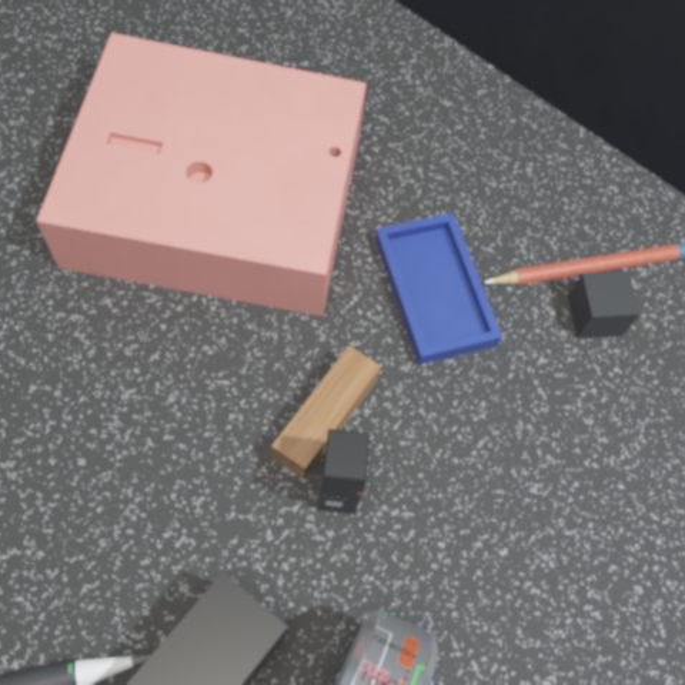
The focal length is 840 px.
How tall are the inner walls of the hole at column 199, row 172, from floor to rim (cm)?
1.0 centimetres
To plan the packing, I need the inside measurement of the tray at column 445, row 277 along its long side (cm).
8.0 centimetres
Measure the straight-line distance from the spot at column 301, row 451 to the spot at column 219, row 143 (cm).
18.7 centimetres
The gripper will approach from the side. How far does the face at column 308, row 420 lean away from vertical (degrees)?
90°
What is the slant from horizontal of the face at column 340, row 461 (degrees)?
0°
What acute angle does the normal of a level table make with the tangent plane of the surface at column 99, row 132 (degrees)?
90°
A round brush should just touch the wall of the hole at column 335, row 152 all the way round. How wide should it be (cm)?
0.8 centimetres
